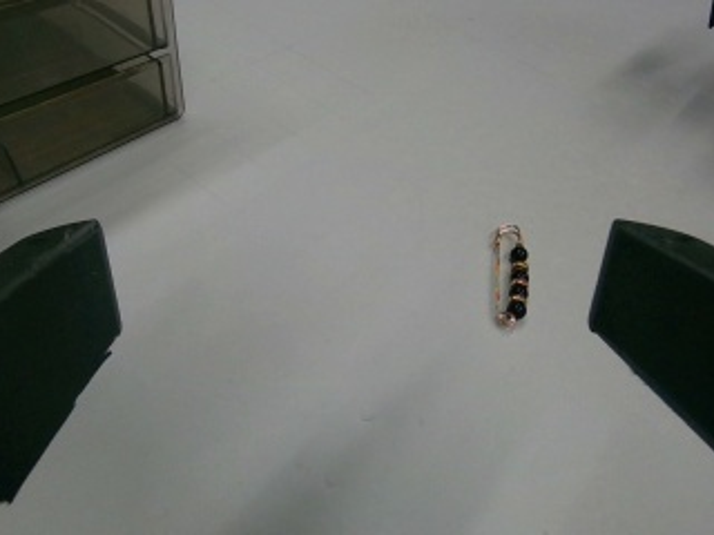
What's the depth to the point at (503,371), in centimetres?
Close to 18.1 cm.
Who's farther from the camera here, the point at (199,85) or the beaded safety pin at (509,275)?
I'd go with the point at (199,85).
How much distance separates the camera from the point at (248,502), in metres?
Close to 0.137 m.
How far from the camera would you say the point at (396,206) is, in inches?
It's about 8.9 in away.
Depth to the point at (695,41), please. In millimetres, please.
Estimated at 416 mm.
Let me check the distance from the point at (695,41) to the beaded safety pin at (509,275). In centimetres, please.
Straight line: 35.4 cm.
